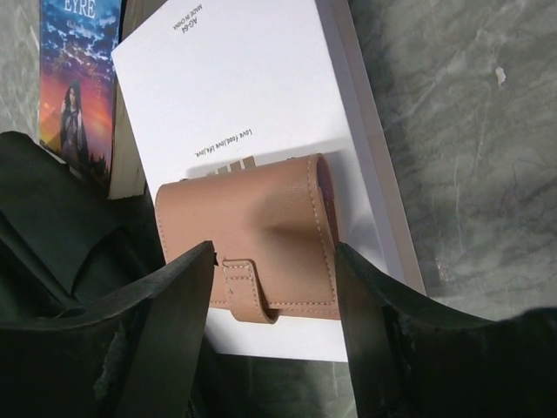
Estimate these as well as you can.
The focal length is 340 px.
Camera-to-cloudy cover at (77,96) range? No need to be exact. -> The depth is 30 cm.
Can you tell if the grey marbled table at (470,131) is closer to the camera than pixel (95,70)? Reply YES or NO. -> YES
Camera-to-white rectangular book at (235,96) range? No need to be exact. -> It's about 18 cm away.
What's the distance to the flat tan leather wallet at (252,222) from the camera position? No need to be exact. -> Estimated at 16 cm.
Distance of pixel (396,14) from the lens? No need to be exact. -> Roughly 17 cm.
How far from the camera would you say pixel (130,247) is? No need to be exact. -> Estimated at 25 cm.
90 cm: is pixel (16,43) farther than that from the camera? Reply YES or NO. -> NO
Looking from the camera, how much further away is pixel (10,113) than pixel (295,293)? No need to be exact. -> Pixel (10,113) is farther by 28 cm.
